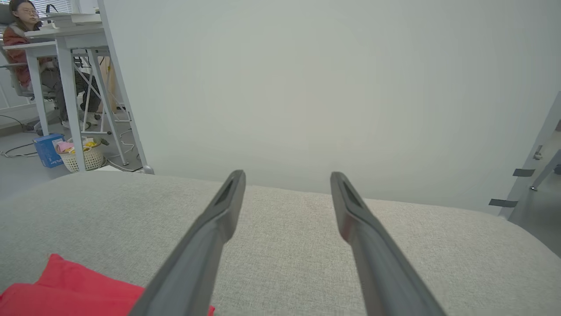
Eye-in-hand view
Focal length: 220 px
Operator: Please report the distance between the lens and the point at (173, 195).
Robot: 17.0 inches
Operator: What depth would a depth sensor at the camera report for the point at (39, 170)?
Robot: 48.3 inches
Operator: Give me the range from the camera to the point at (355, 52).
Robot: 17.2 inches
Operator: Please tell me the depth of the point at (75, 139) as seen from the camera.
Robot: 38.4 inches
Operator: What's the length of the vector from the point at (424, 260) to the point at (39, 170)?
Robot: 74.5 inches
